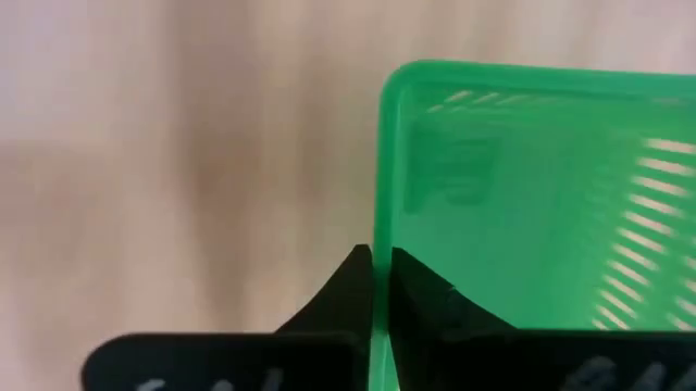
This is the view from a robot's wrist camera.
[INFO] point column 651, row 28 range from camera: 6 in
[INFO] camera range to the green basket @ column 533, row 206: 6 in
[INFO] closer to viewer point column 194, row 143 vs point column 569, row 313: Point column 194, row 143
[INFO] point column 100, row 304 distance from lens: 6 in
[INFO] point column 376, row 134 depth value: 5 in
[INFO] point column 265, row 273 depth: 6 in
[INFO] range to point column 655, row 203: 6 in
